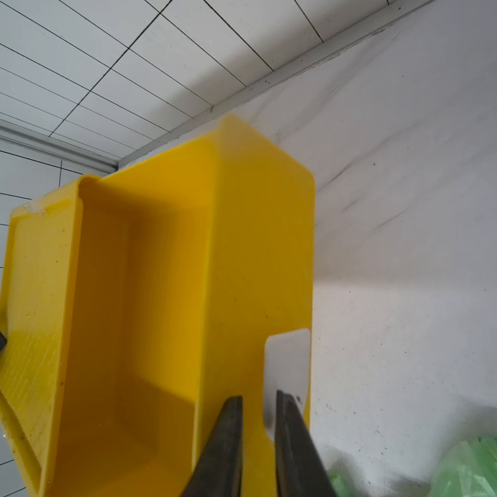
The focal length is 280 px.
left or right of the jaws: the looser green roll at (481, 472)
right
Looking through the gripper camera, what's the vertical distance between the gripper's aim line and the looser green roll at (481, 472) (centimeters)? A rough figure will do. Write numbers in words.
eleven centimetres down
Tell me the along-axis distance from the gripper's tips to the looser green roll at (481, 472). Use centimeters. A rough figure will do. Write numbers in words.
four centimetres
